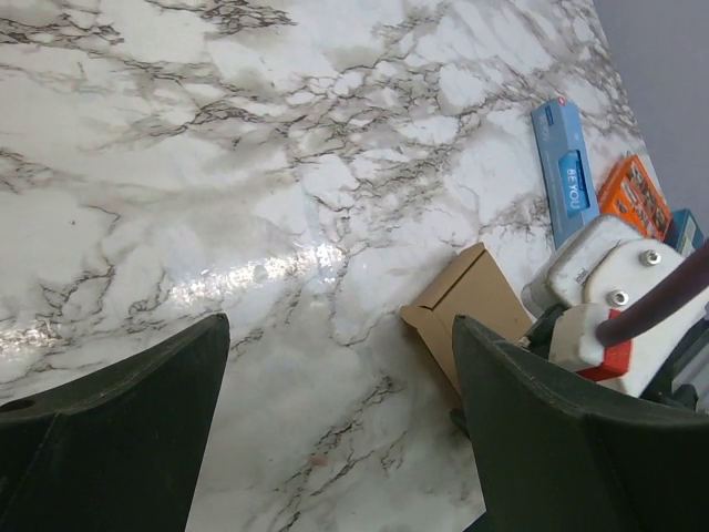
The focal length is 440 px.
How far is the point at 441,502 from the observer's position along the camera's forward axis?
289 mm

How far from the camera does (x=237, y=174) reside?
0.259 metres

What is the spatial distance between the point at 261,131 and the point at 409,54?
17.5cm

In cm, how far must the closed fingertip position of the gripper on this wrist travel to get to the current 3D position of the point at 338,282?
13.4

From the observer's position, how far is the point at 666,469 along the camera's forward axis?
50 millimetres

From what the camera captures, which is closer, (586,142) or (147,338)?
(147,338)

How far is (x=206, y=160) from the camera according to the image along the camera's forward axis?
0.251 m

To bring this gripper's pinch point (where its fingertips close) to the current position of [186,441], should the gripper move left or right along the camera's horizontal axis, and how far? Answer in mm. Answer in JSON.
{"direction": "left", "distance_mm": 39}

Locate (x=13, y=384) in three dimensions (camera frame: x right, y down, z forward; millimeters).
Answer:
(-145, 48, 181)

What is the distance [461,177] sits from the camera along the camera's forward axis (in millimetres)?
375

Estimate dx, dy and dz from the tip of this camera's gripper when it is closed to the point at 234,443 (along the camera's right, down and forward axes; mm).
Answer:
(-58, 71, 76)

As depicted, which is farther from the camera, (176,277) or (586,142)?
(586,142)

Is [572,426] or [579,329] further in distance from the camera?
[579,329]

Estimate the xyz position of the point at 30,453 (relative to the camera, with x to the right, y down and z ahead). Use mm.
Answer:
(-46, 26, 61)

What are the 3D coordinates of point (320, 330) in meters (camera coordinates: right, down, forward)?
(-0.023, 0.037, 0.267)

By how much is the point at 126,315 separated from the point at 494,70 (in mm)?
415

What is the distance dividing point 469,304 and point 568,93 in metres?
0.373

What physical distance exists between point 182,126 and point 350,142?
11.7 centimetres

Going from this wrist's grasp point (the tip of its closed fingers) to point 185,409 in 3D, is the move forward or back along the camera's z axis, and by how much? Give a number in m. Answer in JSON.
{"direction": "back", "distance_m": 0.036}

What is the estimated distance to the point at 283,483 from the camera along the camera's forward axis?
234 millimetres

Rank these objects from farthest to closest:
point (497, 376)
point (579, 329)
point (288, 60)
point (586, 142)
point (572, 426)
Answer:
point (586, 142) > point (288, 60) > point (579, 329) > point (497, 376) > point (572, 426)

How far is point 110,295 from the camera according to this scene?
0.683ft

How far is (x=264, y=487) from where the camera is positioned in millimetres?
228

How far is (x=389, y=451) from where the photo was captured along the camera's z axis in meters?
0.275

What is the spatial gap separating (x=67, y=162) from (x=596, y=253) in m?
0.239

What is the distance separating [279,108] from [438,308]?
16.9 cm

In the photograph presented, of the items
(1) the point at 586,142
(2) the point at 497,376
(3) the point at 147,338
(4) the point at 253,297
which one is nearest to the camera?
(2) the point at 497,376
